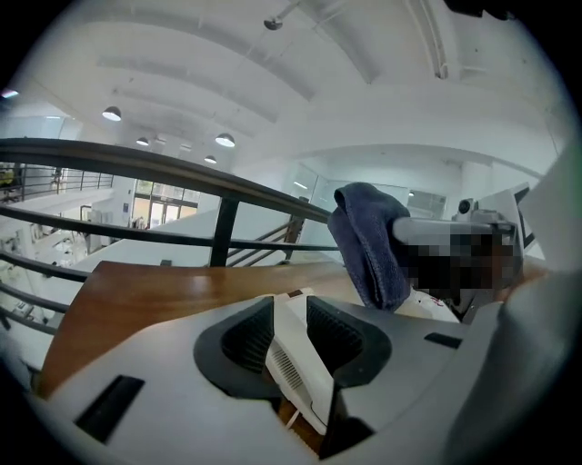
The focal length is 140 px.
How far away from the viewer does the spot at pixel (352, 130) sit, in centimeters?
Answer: 229.0 centimeters
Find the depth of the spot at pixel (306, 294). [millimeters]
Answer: 280 millimeters
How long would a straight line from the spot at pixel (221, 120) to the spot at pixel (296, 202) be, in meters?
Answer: 5.696 meters
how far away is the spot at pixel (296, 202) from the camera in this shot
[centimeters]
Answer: 63.2 centimeters
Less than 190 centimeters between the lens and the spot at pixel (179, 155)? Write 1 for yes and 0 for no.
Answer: 0
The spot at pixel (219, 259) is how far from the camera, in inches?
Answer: 18.9 inches
